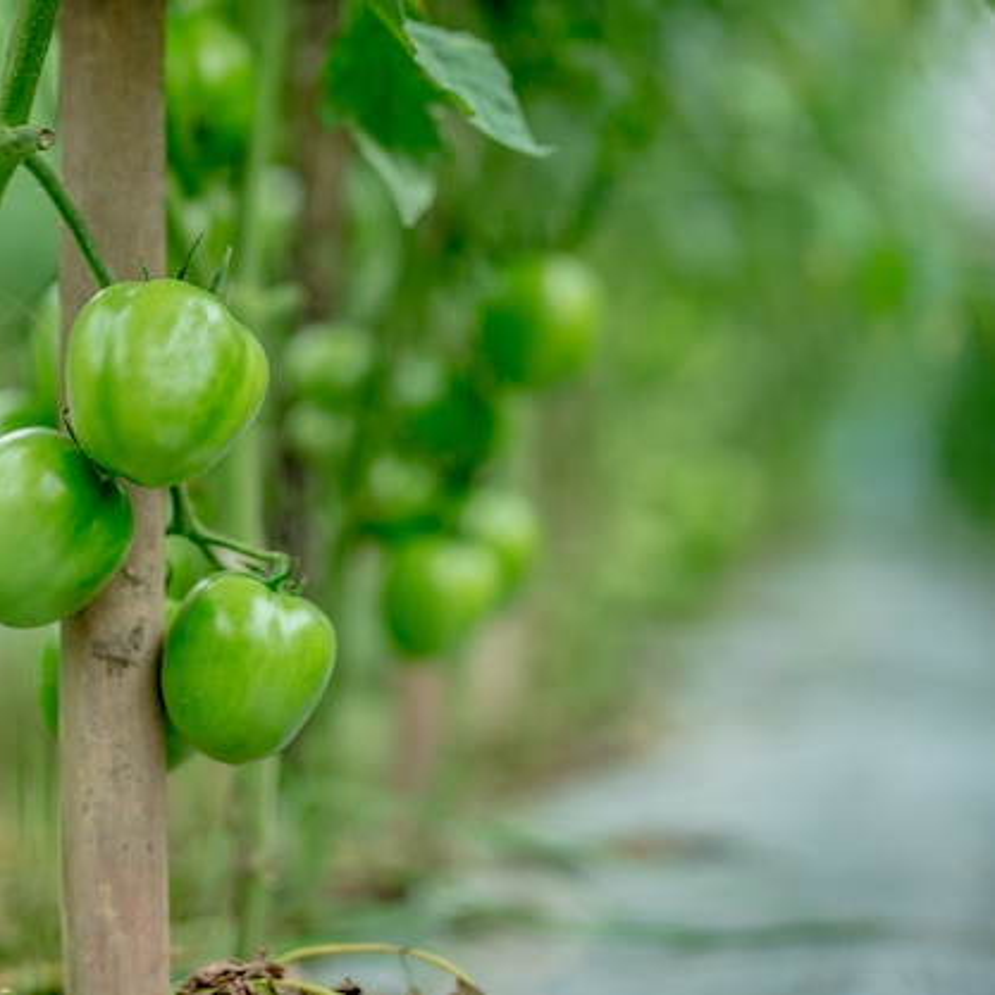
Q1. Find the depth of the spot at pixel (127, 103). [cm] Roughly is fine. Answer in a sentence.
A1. I'd say 77 cm.

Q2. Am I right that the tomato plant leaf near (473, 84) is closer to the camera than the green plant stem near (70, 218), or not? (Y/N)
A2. N

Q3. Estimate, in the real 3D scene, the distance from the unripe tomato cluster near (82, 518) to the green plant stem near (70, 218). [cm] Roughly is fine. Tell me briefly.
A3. Close to 9 cm.

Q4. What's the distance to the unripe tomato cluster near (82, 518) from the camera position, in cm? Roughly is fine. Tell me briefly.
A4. About 73 cm from the camera.

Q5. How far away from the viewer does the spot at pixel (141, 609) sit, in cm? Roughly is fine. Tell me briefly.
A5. Around 77 cm.

